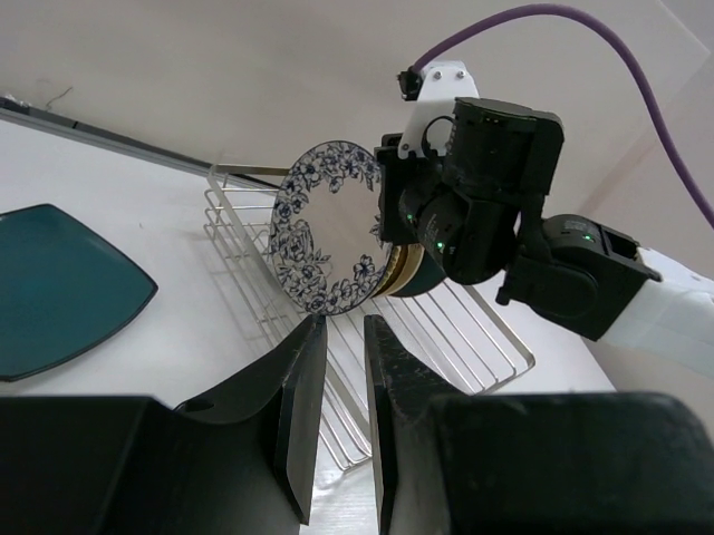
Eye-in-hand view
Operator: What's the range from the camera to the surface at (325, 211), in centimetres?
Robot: The camera is 57.4 cm from the surface at (325, 211).
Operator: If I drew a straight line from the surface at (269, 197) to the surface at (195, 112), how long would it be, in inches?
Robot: 6.8 in
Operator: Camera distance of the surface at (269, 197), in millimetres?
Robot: It's 748 mm away.
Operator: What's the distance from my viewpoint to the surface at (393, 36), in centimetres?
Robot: 65.5 cm.
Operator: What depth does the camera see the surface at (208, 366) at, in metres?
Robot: The surface at (208, 366) sits about 0.466 m away.
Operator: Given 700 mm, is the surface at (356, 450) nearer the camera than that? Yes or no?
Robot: yes
